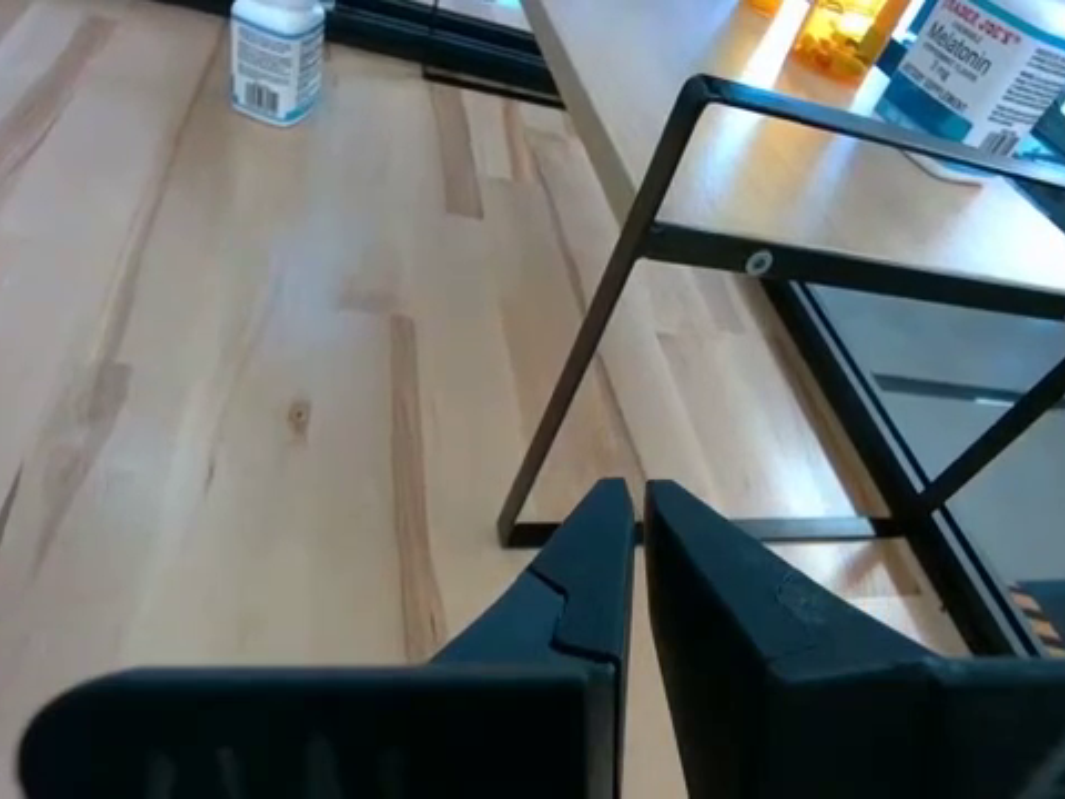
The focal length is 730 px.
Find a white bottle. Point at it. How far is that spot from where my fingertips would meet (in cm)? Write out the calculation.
Where the fingertips would meet: pixel (652, 520), depth ≈ 10.9 cm
White bottle: pixel (265, 100), depth ≈ 41.0 cm
Forward = object depth − fingertip depth = 41.0 − 10.9 = 30.1 cm
Right of the fingertips ≈ -19.1 cm
Down from the fingertips ≈ -18.7 cm
Total distance = √(forward² + right² + down²) = √(30.1² + (-19.1)² + (-18.7)²) = 40.3 cm
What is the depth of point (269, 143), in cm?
40.8
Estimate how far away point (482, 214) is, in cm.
42.5
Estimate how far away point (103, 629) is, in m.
0.207
